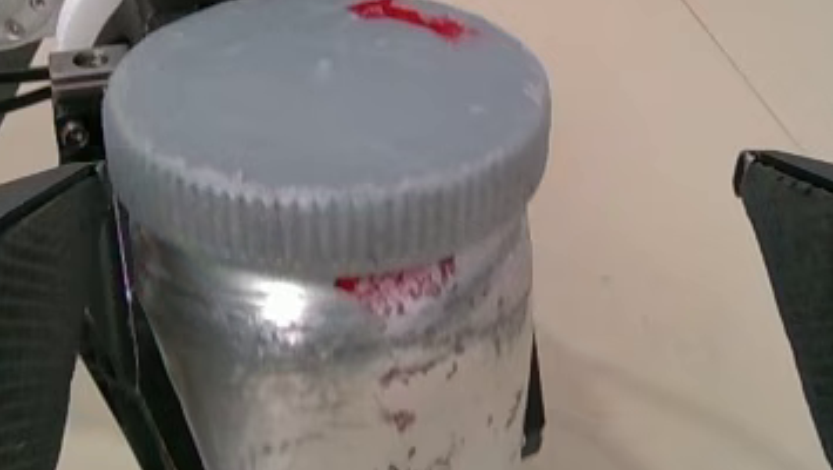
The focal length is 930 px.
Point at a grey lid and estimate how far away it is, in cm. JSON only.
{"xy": [341, 132], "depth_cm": 8.9}
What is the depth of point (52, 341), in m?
0.08
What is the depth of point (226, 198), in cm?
8.4
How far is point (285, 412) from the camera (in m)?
0.09
